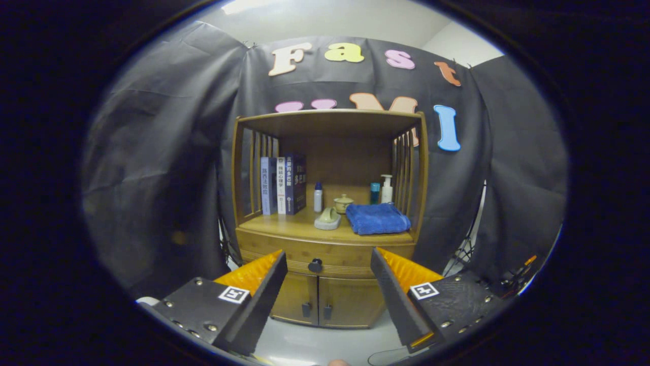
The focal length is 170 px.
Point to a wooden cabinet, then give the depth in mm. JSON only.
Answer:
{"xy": [325, 284], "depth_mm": 439}

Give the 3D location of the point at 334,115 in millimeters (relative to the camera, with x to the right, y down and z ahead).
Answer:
(19, -236, 416)

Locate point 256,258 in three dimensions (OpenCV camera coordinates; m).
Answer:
(-0.231, 0.253, 0.457)

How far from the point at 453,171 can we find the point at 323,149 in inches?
28.01

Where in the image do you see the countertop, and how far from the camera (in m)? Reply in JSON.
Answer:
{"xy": [284, 226], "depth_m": 0.509}

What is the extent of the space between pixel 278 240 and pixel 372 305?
1.432ft

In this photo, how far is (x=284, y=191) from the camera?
2.038 feet

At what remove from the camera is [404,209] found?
1.748 ft

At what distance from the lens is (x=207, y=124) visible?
592 millimetres

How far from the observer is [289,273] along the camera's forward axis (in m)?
0.451

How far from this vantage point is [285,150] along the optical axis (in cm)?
76.2

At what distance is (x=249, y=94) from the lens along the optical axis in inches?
27.71

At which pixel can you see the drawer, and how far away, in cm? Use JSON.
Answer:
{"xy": [325, 256], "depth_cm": 41.9}

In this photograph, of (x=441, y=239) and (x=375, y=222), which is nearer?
(x=375, y=222)

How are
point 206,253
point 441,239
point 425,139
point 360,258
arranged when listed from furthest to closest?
1. point 441,239
2. point 206,253
3. point 360,258
4. point 425,139

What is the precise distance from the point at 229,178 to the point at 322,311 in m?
0.817

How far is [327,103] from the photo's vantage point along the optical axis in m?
0.711

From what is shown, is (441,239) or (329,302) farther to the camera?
(441,239)

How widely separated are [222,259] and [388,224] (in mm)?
870

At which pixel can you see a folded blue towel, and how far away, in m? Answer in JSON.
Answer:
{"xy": [377, 218], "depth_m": 0.458}

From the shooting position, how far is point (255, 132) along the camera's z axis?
0.537 m
